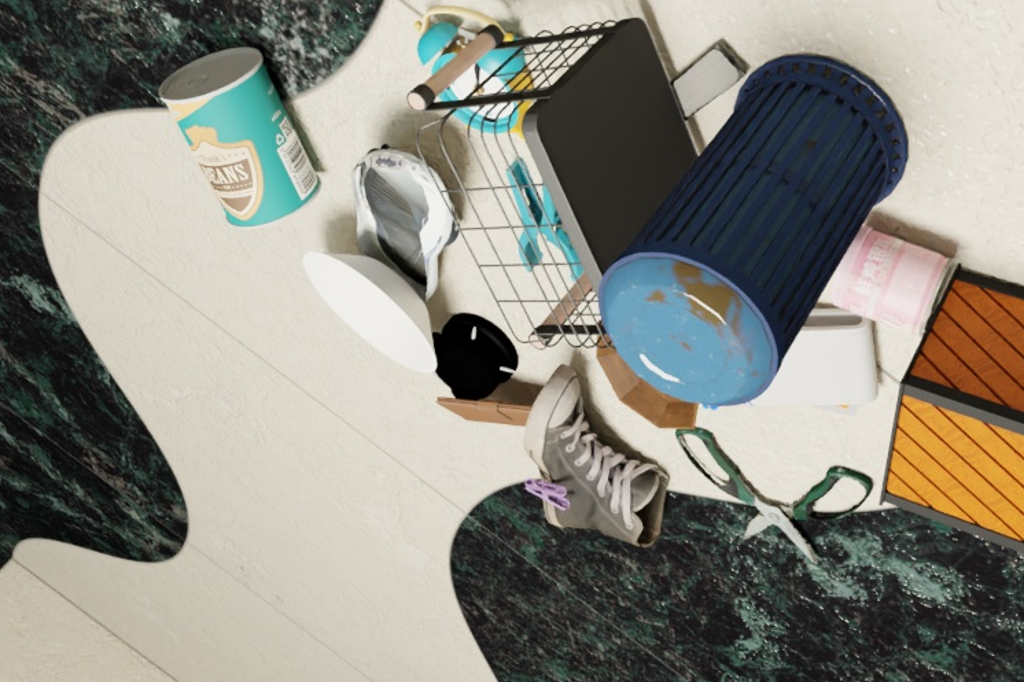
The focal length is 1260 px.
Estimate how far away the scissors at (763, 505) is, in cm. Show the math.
Opposite edges: (674, 435), (872, 488)
Real size across the view ≈ 20.2 cm
Apparent size = sqrt((872 - 674)^2 + (488 - 435)^2) = 205 px
Depth = focal length * real size / apparent size = 1260 * 20.2 / 205 = 124.2 cm
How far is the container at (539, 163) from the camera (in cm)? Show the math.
Opposite edges: (572, 28), (572, 347)
Real size across the view ≈ 24.7 cm
Apparent size = 347 - 28 = 319 px
Depth = focal length * real size / apparent size = 1260 * 24.7 / 319 = 97.6 cm
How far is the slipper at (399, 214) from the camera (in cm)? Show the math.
Opposite edges: (420, 157), (420, 294)
Real size across the view ≈ 13.1 cm
Apparent size = 294 - 157 = 137 px
Depth = focal length * real size / apparent size = 1260 * 13.1 / 137 = 120.5 cm
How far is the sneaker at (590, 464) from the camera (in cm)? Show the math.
Opposite edges: (532, 405), (653, 542)
Real size across the view ≈ 18.7 cm
Apparent size = sqrt((653 - 532)^2 + (542 - 405)^2) = 183 px
Depth = focal length * real size / apparent size = 1260 * 18.7 / 183 = 128.8 cm
